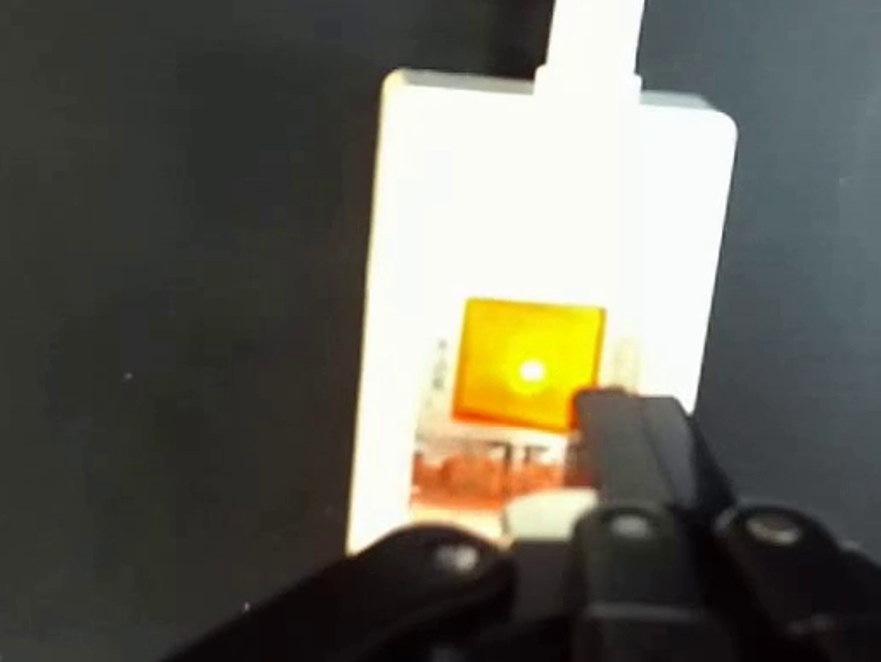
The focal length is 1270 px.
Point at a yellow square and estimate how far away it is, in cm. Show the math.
Position in the image: (531, 344)
Edge pixels: (458, 355), (597, 372)
Size in the image = √((597 - 458)² + (372 - 355)²) = 140 px
True size ≈ 2.1 cm
Depth = focal length × true size / size in the image = 1270 × 2.1 / 140 = 19.1 cm
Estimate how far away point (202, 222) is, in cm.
21.8
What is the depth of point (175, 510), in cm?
23.3
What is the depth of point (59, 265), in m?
0.220
